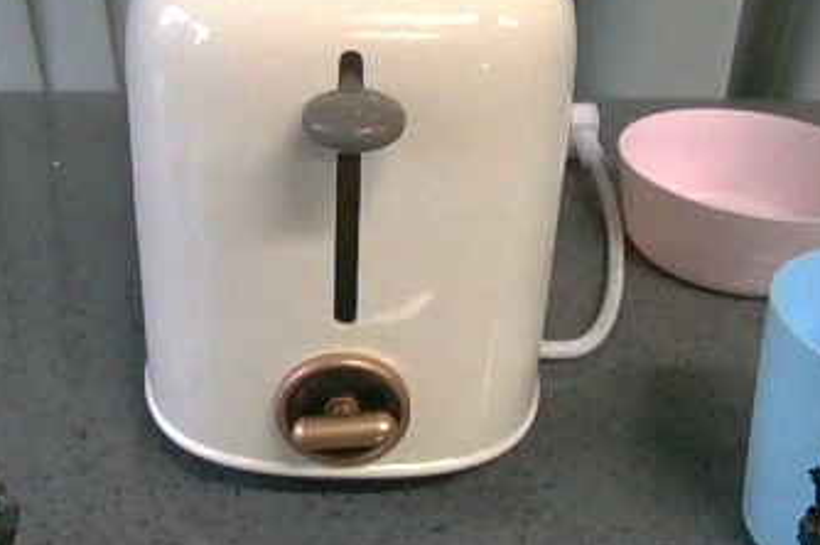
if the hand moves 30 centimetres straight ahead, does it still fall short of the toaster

Nope.

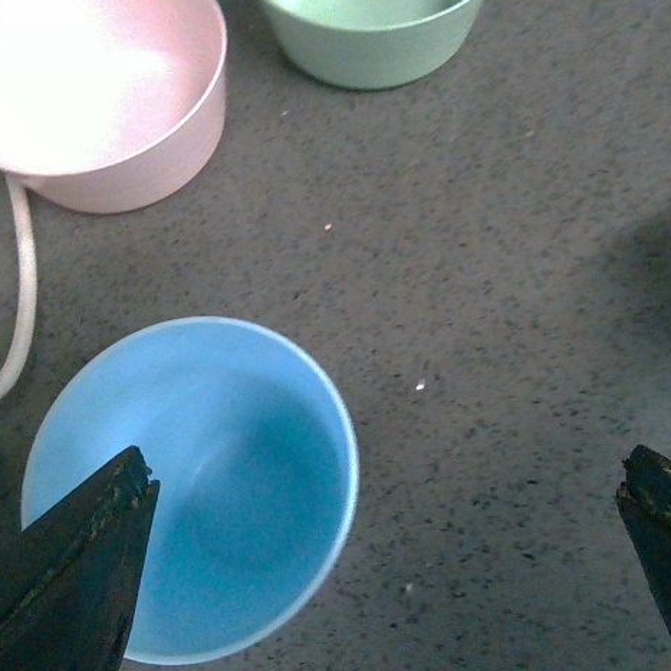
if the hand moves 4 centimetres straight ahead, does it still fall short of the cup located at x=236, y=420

Yep.

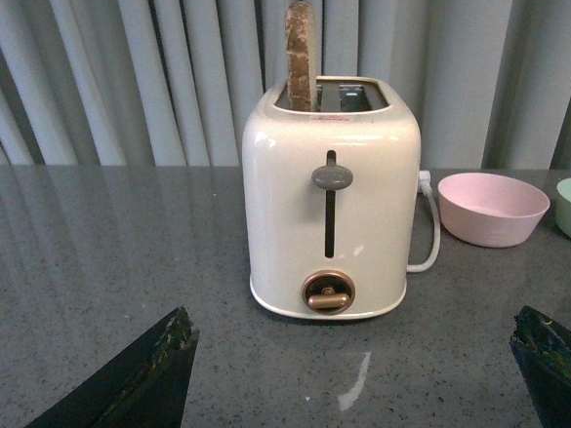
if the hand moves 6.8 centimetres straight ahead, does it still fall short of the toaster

Yep.

